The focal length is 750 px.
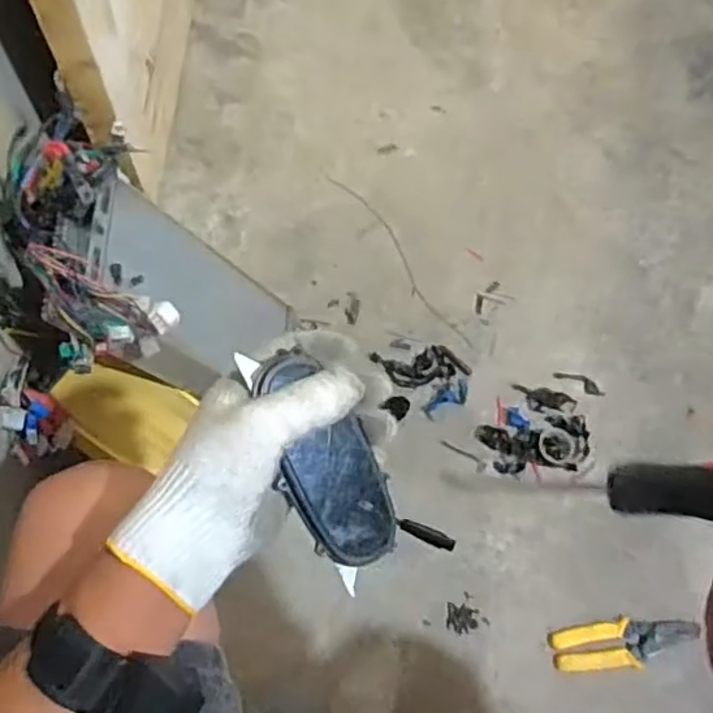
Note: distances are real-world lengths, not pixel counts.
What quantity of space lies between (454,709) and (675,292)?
60.5 centimetres

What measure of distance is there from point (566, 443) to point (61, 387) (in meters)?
0.585

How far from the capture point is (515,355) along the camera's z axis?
3.205 ft

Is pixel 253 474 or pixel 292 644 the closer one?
pixel 253 474

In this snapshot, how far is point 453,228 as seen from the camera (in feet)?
3.435

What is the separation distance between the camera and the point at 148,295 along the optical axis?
67.7 cm

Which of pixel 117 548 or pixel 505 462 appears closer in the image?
pixel 117 548

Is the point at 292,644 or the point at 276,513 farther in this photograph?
the point at 292,644

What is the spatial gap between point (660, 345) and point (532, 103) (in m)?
0.393

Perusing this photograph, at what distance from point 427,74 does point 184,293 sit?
1.974ft

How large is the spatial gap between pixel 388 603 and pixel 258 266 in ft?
1.534

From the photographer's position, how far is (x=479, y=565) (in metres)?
0.867

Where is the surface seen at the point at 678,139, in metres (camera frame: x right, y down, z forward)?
(0.448, -0.301, 1.125)

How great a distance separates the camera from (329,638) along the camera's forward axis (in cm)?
81.7

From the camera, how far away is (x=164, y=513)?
0.377 m

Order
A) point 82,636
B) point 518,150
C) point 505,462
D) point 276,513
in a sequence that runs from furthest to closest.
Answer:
point 518,150 → point 505,462 → point 276,513 → point 82,636

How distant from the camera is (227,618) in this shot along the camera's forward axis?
81.4cm

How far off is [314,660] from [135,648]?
47.9 centimetres

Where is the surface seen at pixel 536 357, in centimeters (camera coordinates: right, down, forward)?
(22.4, 0.4, 97.8)

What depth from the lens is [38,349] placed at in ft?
2.658

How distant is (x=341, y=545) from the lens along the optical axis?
1.385 feet

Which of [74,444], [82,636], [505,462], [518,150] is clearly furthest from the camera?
[518,150]

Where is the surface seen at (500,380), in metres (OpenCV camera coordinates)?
(0.176, 0.033, 0.960)
